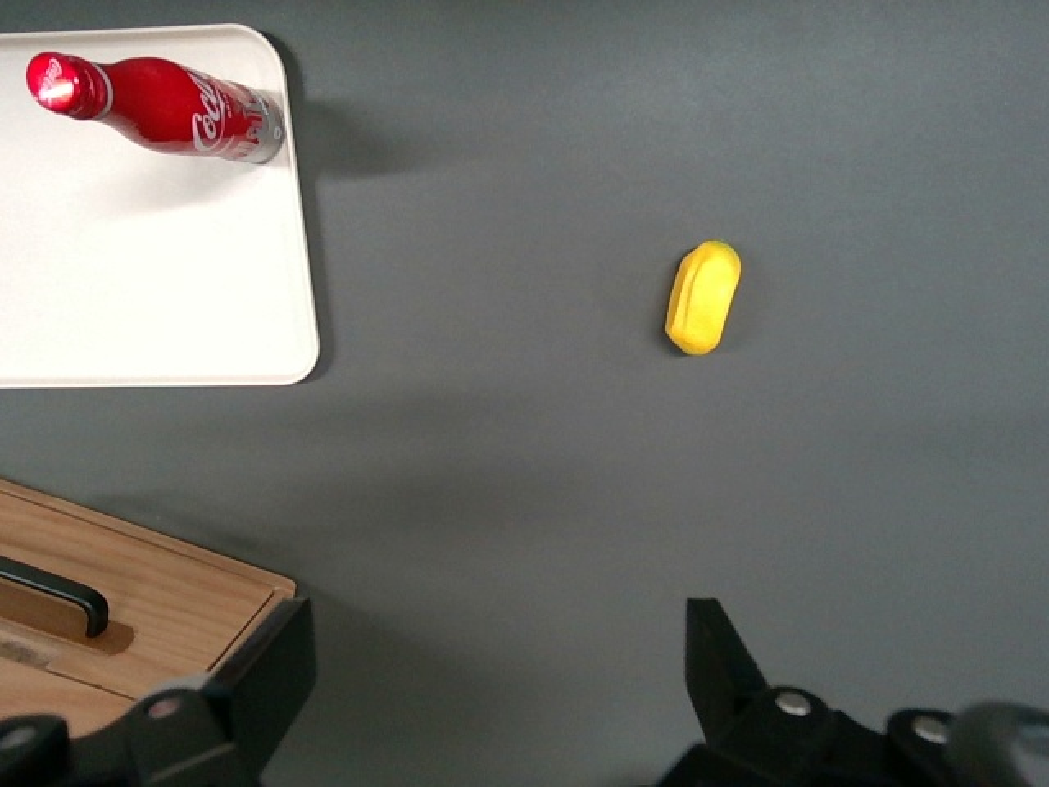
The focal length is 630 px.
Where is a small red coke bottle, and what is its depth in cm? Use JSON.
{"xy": [161, 107], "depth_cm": 34.9}
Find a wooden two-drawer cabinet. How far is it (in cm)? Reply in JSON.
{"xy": [115, 609], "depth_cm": 48.3}
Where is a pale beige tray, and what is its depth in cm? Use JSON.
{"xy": [149, 279], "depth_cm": 51.0}
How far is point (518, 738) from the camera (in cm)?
62.6
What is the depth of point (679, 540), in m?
0.55
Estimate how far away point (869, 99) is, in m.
0.44
